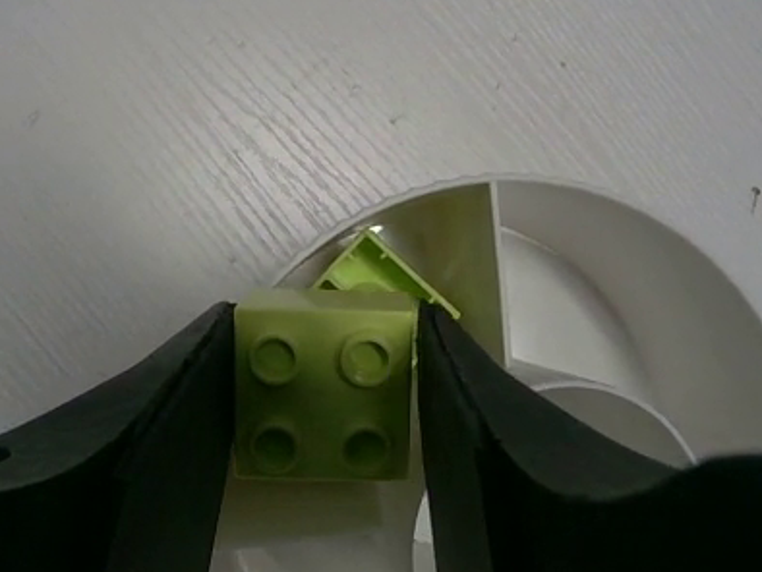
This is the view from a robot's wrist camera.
3D distance between the round white divided dish at (581,292) and the square lime four-stud brick at (323,356) ... 6.0 inches.
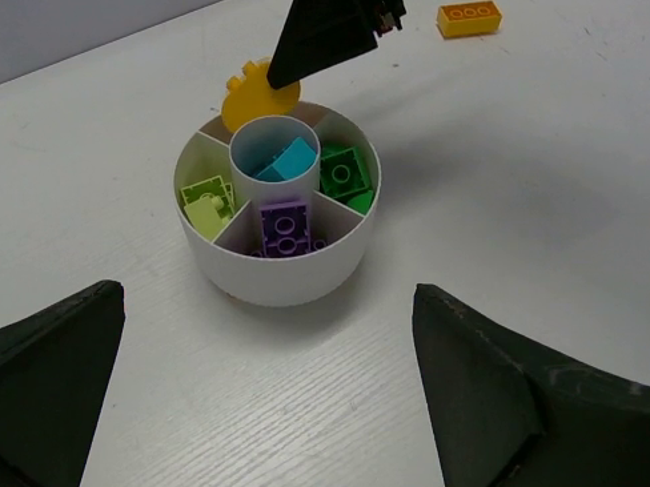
3D distance between the orange lego at (470,19) and the green lego at (345,178) ... 12.5 inches.
